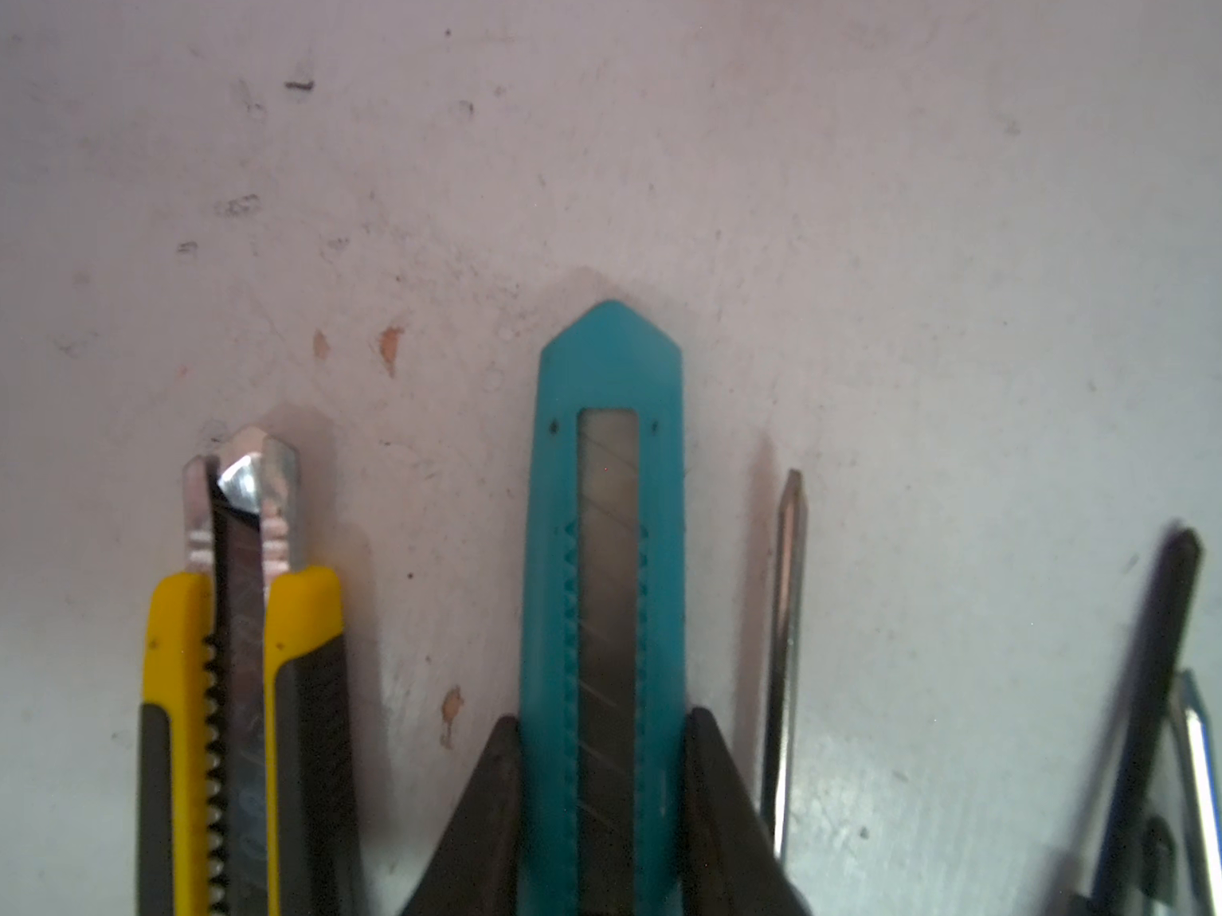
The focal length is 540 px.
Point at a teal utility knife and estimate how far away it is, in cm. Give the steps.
Location: (600, 692)
Edges: (523, 616), (683, 619)
Apparent size = sqrt((683 - 523)**2 + (619 - 616)**2) = 160 px
Real size ~ 2.5 cm
Depth = focal length * real size / apparent size = 540 * 2.5 / 160 = 8.4 cm
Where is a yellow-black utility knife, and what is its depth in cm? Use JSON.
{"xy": [244, 819], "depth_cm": 9.3}
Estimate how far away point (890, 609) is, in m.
0.099
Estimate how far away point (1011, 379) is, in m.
0.097
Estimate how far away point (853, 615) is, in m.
0.099
